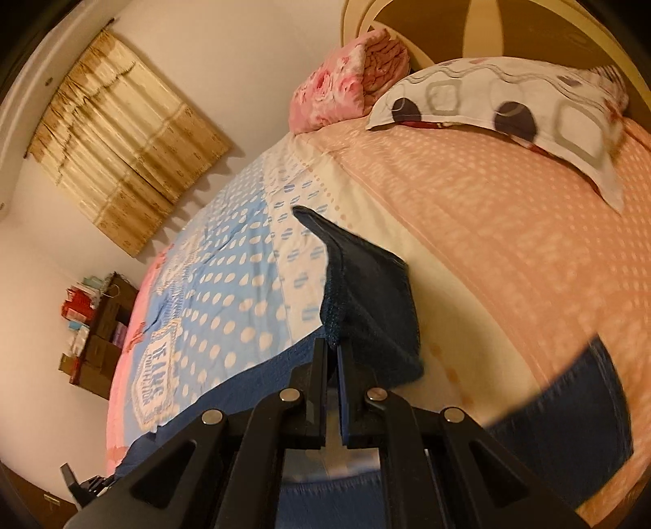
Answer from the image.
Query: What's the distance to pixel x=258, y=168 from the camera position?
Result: Close to 101.2 cm.
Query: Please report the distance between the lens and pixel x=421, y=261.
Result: It's roughly 29.5 cm from the lens.
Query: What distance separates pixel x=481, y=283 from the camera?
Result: 23.1 cm or so.
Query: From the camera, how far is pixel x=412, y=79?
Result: Approximately 38.4 cm.
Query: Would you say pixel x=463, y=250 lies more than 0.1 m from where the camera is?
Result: Yes
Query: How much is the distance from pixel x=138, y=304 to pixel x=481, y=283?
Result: Close to 145.6 cm.
